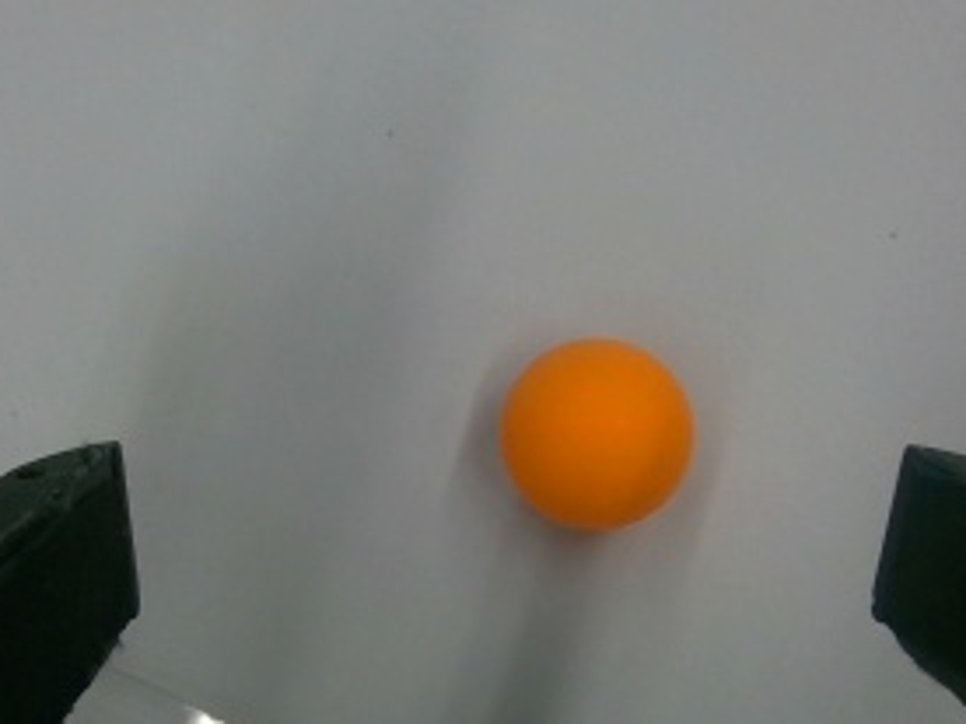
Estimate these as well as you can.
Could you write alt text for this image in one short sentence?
An orange ball rests on a pale grey surface between two dark gripper fingers.

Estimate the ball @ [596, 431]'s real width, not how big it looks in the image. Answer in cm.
4.0

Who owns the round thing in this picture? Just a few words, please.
Can't tell from the photo.

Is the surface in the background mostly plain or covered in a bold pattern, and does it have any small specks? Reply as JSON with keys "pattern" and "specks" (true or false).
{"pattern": "mostly plain", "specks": true}

